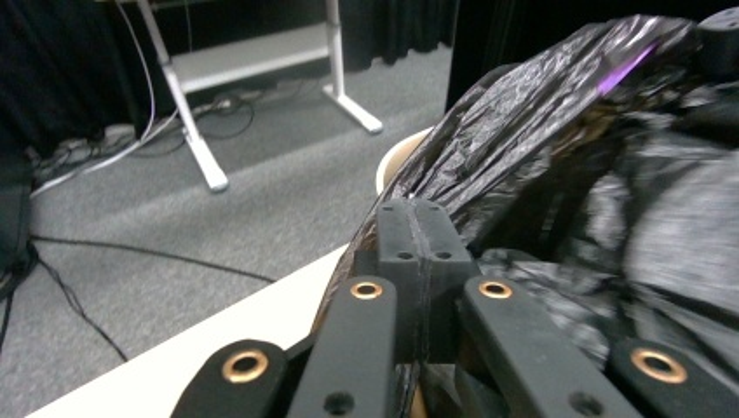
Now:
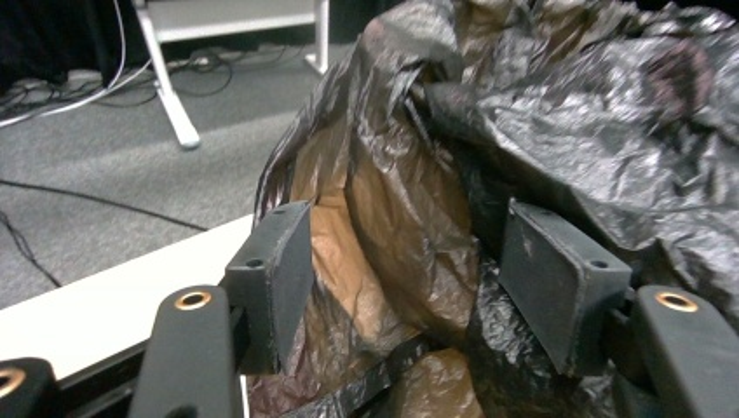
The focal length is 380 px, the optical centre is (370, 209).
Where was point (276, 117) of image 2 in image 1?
[298, 152]
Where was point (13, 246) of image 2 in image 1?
[64, 302]
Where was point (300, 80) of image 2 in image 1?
[319, 112]
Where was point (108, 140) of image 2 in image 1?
[144, 190]
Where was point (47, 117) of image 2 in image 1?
[89, 174]
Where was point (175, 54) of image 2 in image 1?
[199, 100]
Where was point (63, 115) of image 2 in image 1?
[103, 170]
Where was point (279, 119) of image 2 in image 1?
[302, 153]
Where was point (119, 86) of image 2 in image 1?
[151, 136]
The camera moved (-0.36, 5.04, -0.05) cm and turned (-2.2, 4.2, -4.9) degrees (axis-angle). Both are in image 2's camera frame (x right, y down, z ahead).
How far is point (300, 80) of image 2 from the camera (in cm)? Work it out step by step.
Match in image 1: (319, 112)
Lens distortion: small
Without the rotation = (319, 112) rotated by (2.2, -4.2, 4.9) degrees = (299, 90)
Parallax in y = 90 − 80 = 10 px
Pixels from centre = 90 − 209 = -119 px
Depth = (focal length × move down − pixels from centre × move ahead) ÷ parallax = (380 × 5.04 − (-119) × (-0.05)) ÷ 10 = (1915.2 − 5.95) ÷ 10 = 1909.25 ÷ 10 = 190.9 cm
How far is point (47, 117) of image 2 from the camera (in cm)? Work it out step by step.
Match in image 1: (89, 174)
Lens distortion: small
Without the rotation = (89, 174) rotated by (2.2, -4.2, 4.9) degrees = (47, 130)
Parallax in y = 130 − 117 = 13 px
Pixels from centre = 130 − 209 = -79 px
Depth = (focal length × move down − pixels from centre × move ahead) ÷ parallax = (380 × 5.04 − (-79) × (-0.05)) ÷ 13 = (1915.2 − 3.95) ÷ 13 = 1911.25 ÷ 13 = 147.0 cm
